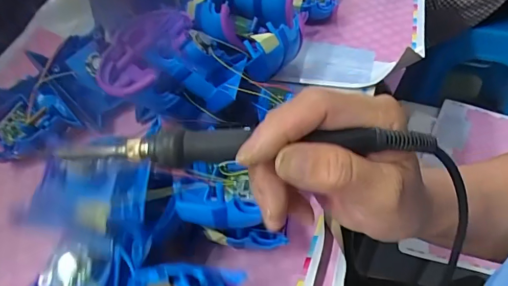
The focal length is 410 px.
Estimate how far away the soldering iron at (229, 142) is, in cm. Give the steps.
Edge pixels: (55, 151), (435, 142)
True span across the line of sight ≈ 19.7 cm
Span in pixels = √((435 - 55)² + (151 - 142)²) = 380 px
Distance = focal length × true span / span in pixels = 410 × 19.7 / 380 = 21.3 cm
